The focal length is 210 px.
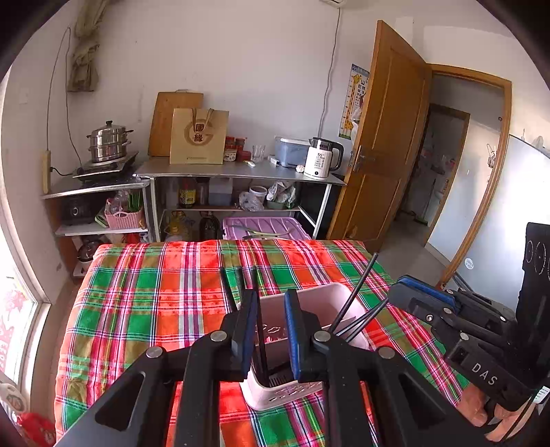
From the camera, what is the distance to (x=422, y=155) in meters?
2.61

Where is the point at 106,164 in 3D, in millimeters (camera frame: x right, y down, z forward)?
(-843, -386, 776)

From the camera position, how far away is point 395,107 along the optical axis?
1.05 m

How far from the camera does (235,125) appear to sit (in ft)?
4.11

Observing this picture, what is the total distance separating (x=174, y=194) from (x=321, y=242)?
1.04 m

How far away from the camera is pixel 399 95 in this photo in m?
1.00

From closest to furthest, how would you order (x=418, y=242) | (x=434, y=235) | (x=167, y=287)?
(x=167, y=287) → (x=434, y=235) → (x=418, y=242)

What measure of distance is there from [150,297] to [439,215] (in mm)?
3070

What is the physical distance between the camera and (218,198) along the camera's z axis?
1368mm

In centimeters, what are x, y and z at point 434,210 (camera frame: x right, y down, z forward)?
(296.2, -54.7, 300.3)

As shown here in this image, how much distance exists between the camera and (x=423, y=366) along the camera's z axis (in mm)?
286

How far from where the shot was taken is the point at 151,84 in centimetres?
90.2

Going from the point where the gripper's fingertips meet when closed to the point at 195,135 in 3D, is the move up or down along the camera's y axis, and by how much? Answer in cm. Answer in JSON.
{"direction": "up", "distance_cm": 60.0}

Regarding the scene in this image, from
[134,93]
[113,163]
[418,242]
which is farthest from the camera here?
[418,242]

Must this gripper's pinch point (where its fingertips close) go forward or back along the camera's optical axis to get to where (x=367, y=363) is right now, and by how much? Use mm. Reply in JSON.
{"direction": "back", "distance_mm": 65}

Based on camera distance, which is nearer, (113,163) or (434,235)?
(113,163)

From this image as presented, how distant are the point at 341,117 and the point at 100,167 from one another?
1694mm

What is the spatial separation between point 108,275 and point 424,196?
4184 millimetres

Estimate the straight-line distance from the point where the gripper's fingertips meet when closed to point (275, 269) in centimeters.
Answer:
34.9

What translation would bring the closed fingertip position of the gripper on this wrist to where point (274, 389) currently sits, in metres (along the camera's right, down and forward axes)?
(0.002, 0.109, 0.037)

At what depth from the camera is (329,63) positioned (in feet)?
3.70

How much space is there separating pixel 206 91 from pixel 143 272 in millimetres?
1243

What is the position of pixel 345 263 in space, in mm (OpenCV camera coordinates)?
(199, 62, 547)

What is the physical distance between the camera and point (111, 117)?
90.2 centimetres

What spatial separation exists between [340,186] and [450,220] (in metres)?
1.97

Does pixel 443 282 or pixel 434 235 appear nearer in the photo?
pixel 443 282

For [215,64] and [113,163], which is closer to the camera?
[113,163]
